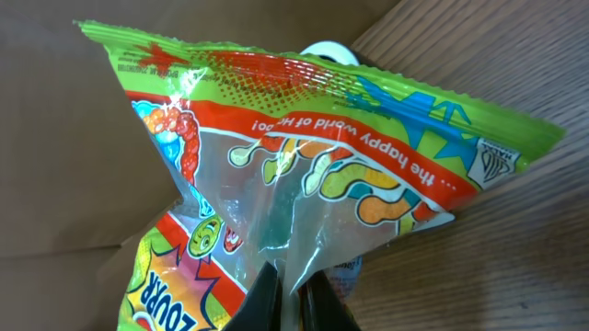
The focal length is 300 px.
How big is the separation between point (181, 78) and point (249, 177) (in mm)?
42

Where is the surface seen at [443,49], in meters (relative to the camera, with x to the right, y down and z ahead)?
(0.104, -0.080, 0.205)

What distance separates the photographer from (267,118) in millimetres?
95

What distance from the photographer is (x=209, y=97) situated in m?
0.10

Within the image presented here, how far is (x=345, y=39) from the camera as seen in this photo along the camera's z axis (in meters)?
0.26

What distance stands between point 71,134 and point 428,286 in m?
0.33

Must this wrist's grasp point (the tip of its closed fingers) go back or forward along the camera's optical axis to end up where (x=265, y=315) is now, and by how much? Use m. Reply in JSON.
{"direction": "back", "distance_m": 0.034}

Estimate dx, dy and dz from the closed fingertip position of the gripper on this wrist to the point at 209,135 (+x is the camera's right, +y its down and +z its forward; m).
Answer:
(-0.027, -0.044, 0.003)

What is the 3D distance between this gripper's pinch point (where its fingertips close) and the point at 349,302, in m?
0.17

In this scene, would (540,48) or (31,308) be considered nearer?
(540,48)

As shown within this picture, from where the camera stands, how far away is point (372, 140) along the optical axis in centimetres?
8.5

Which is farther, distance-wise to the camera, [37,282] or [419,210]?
[37,282]

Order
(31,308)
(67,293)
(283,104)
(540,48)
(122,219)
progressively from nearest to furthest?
(283,104), (540,48), (122,219), (31,308), (67,293)

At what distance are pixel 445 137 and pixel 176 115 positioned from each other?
8.5cm

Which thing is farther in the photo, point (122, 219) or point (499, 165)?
point (122, 219)

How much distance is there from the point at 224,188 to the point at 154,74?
0.05 metres

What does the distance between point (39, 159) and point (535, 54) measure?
0.41 meters

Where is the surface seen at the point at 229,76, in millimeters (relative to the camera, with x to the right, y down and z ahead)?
(-21, -29, 99)

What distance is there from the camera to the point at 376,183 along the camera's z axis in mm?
82

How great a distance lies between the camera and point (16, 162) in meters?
0.29

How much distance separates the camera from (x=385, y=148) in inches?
3.31

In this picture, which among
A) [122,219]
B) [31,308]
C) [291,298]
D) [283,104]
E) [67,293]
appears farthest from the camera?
[67,293]

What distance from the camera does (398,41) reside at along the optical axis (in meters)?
0.23

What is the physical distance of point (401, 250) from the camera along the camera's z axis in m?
0.22

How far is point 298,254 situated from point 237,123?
4.6cm

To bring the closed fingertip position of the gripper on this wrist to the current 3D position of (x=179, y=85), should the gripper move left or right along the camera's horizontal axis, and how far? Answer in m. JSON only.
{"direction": "left", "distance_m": 0.038}

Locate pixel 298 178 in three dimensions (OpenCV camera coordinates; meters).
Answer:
(0.002, 0.004, 0.085)
